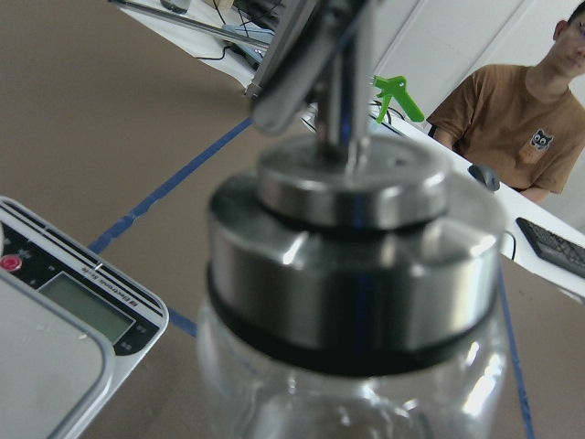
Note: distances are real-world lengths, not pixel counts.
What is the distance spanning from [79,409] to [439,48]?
240.6 centimetres

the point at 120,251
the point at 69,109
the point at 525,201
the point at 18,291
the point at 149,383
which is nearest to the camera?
the point at 18,291

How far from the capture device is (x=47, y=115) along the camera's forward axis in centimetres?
38.5

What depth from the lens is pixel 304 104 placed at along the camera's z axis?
21.4 centimetres

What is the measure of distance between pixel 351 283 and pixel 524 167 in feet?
4.90

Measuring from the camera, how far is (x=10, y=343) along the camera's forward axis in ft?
0.67

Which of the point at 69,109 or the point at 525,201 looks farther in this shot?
the point at 525,201

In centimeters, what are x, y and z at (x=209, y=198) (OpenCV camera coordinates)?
(-7.5, -1.8, 37.9)

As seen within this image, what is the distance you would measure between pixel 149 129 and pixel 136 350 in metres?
0.27

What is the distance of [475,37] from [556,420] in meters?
2.15

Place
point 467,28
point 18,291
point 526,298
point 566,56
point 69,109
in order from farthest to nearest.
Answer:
point 467,28, point 566,56, point 526,298, point 69,109, point 18,291

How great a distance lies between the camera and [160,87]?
0.52 metres

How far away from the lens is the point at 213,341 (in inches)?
11.14

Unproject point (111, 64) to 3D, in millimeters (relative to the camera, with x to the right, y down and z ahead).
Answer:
(-218, -183, 503)

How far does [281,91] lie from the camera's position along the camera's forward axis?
0.677 ft

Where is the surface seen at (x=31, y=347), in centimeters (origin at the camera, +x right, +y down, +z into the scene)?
(-12.9, 6.3, 20.7)

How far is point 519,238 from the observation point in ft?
3.26

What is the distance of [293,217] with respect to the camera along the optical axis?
0.25 metres

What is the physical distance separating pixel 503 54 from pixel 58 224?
234.0 centimetres

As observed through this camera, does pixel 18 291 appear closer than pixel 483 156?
Yes

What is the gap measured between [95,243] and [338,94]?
0.688 feet

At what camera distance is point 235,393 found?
25.4 centimetres

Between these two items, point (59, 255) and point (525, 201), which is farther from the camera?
point (525, 201)
